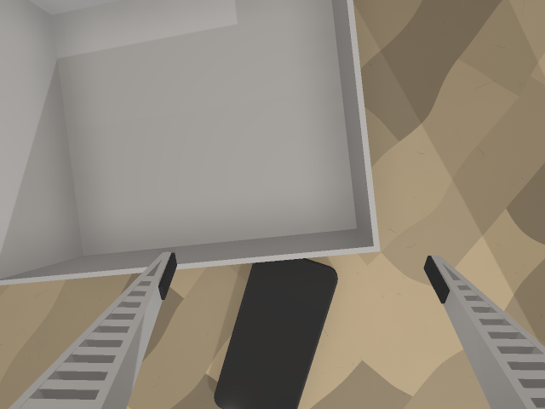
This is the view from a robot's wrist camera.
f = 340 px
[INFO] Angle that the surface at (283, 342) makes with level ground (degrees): 0
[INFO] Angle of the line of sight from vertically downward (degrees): 8
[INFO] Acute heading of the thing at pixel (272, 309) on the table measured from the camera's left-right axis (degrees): 73
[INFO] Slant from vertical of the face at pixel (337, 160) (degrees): 90
